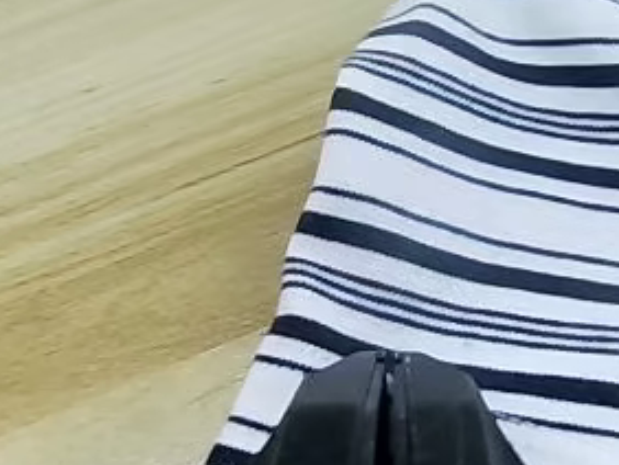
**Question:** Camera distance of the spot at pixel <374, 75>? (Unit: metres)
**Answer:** 0.136 m.

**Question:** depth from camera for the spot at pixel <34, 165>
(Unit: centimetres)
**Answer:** 15.7 cm.

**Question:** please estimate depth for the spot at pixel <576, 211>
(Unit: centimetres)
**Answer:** 11.0 cm.

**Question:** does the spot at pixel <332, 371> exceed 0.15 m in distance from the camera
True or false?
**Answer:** False.

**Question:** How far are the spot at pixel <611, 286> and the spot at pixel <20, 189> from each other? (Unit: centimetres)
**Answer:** 12.0 cm.

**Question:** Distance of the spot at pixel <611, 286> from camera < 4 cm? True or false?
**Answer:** False.

